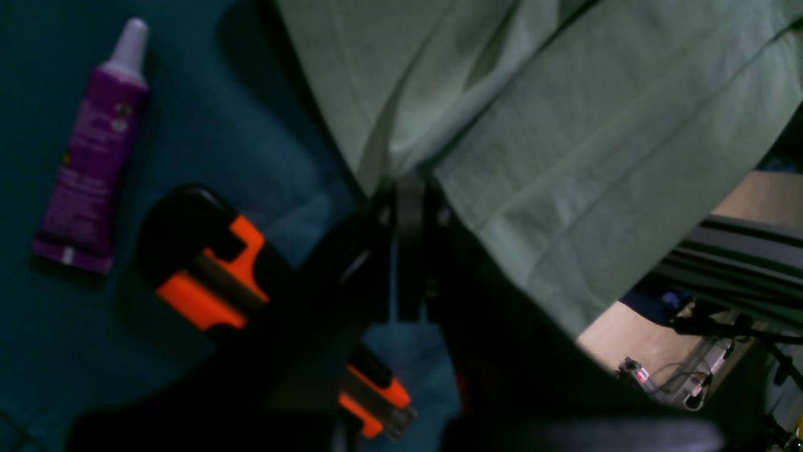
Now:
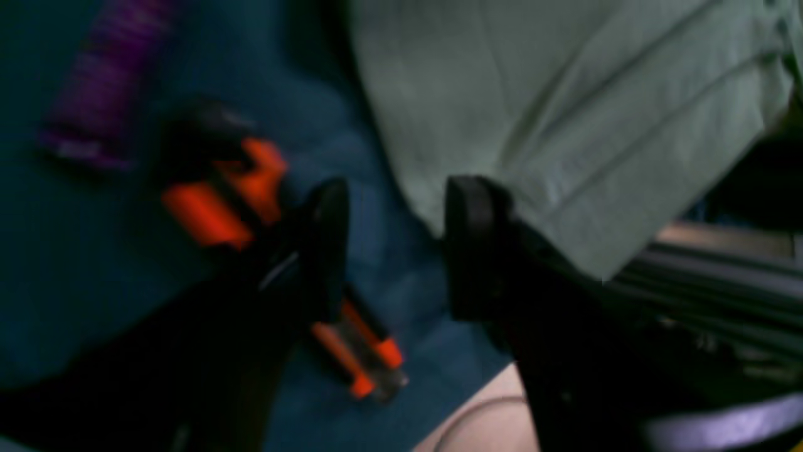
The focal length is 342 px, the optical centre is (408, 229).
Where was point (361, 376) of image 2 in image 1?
[370, 420]
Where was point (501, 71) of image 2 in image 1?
[496, 85]
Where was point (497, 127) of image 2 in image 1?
[496, 147]
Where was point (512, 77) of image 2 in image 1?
[509, 89]
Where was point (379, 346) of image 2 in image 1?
[383, 393]
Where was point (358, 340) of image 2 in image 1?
[363, 391]
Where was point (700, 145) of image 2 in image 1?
[745, 120]
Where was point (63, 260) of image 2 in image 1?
[72, 354]
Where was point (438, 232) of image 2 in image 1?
hidden
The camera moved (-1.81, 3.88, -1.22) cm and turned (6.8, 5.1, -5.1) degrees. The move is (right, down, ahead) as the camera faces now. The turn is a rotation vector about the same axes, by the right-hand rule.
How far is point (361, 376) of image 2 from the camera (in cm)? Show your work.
Match in image 1: (370, 420)
Lens distortion: small
Corrected for the turn = (370, 420) rotated by (-6.8, -5.1, 5.1) degrees = (314, 475)
Parallax in y = 475 - 376 = 99 px
Pixels from centre = 475 - 229 = 246 px
Depth = (focal length * move down - pixels from centre * move ahead) / parallax = (342 * 3.88 - 246 * (-1.22)) / 99 = (1326.96 - (-300.12)) / 99 = 1627.08 / 99 = 16.4 cm
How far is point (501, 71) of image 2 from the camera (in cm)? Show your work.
Match in image 1: (496, 85)
Lens distortion: small
Corrected for the turn = (496, 85) rotated by (-6.8, -5.1, 5.1) degrees = (471, 139)
Parallax in y = 139 - 71 = 68 px
Pixels from centre = 139 - 229 = -90 px
Depth = (focal length * move down - pixels from centre * move ahead) / parallax = (342 * 3.88 - (-90) * (-1.22)) / 68 = (1326.96 - 109.8) / 68 = 1217.16 / 68 = 17.9 cm
